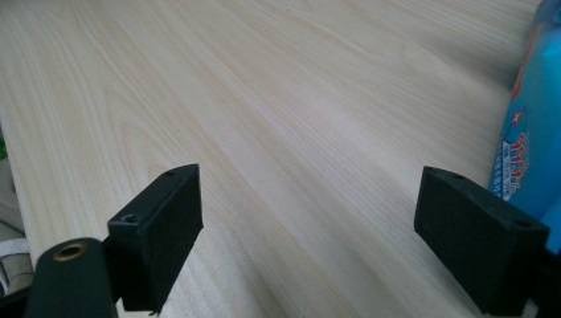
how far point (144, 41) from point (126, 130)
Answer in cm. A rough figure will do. About 9 cm.
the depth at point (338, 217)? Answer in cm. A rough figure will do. About 13 cm.
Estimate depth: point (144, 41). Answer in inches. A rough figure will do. About 9 in.
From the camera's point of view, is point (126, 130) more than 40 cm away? No.
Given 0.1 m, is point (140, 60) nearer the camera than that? No.
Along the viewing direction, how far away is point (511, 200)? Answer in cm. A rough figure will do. About 11 cm.
